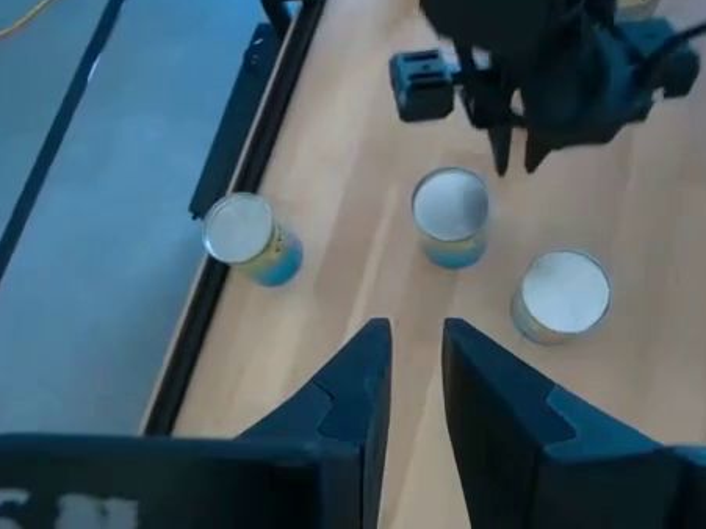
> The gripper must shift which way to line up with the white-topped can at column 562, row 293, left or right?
right
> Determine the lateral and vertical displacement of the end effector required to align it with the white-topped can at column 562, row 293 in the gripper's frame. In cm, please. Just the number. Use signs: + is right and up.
(14.3, -11.1)
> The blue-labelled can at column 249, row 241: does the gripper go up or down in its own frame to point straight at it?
down
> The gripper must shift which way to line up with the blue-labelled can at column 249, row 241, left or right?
left
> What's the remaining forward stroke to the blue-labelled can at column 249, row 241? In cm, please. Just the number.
33.5
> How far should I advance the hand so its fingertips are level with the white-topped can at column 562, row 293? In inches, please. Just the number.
10.6
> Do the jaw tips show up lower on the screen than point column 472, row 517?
no
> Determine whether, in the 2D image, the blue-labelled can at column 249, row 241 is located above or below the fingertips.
above
